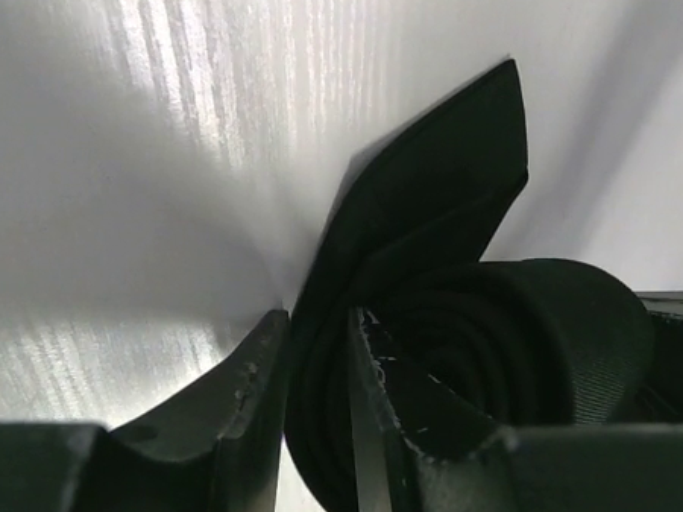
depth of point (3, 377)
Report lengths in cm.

11.1 centimeters.

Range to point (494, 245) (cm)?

19.7 centimeters.

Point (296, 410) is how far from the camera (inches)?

6.1 inches.

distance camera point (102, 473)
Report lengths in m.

0.034 meters.

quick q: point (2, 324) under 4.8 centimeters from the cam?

No.

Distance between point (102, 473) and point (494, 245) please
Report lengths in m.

0.176 meters.

